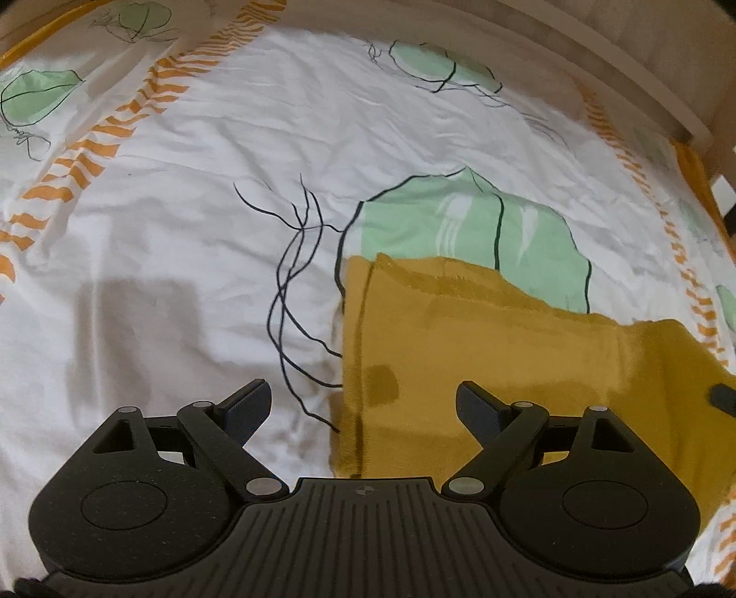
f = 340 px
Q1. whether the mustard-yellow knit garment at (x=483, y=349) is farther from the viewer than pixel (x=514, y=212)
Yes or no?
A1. No.

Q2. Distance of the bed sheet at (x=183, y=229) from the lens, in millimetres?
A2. 216 millimetres.

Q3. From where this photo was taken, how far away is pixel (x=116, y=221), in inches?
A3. 8.1 inches.

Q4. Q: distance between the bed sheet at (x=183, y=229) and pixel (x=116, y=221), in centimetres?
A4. 6.1 centimetres.

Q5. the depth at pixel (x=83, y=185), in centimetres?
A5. 21.8 centimetres.

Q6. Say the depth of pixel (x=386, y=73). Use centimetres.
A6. 43.1 centimetres.

